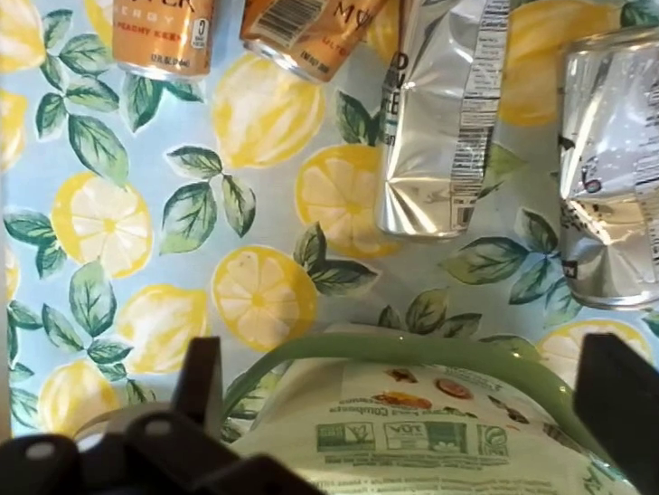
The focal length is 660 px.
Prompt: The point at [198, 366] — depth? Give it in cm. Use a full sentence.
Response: In camera coordinates, the point at [198, 366] has a depth of 13.6cm.

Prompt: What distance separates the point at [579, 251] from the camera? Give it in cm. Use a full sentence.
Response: The scene depth at the point at [579, 251] is 39.3cm.

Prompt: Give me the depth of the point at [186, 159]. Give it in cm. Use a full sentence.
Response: The z-distance from the camera to the point at [186, 159] is 43.3cm.

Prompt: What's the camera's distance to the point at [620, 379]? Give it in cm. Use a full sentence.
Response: As far as I can tell, the point at [620, 379] is 14.3cm from the camera.

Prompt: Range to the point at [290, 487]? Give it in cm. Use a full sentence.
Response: The point at [290, 487] sits 9.0cm from the camera.

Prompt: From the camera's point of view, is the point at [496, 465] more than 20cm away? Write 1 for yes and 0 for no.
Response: 1

